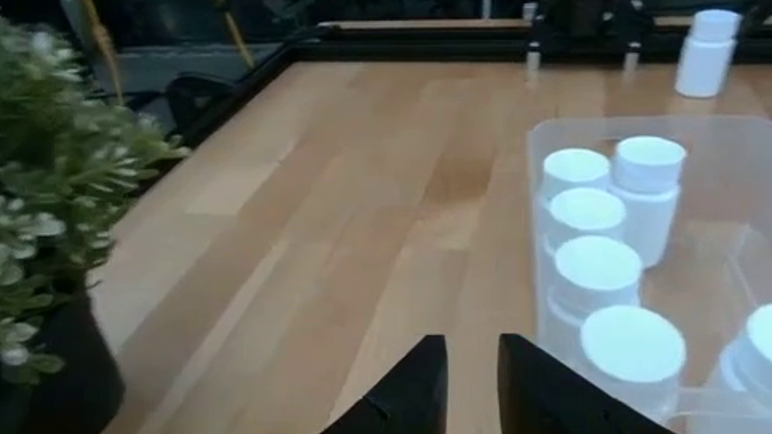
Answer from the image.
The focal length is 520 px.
Prompt: Which is longer when measured in real life, the bottle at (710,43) or the cap at (649,155)?
a) the cap b) the bottle
Response: b

Prompt: In relation to the plant, is the cap at (649,155) right or left in the image?
a) left b) right
Response: b

Prompt: If the plant stays put, which way does the bottle go to reach it, right or left?
a) right b) left
Response: b

Prompt: What is the depth of the cap at (649,155) relative to the bottle, as seen from the camera: closer or farther?
a) farther b) closer
Response: b

Prompt: For the cap at (649,155) to reach the plant, which depth direction relative to the camera is needed: farther or closer?
a) closer b) farther
Response: a

Prompt: Starting from the plant, which way in the image do you go to reach the bottle: up or down?
a) up b) down
Response: a

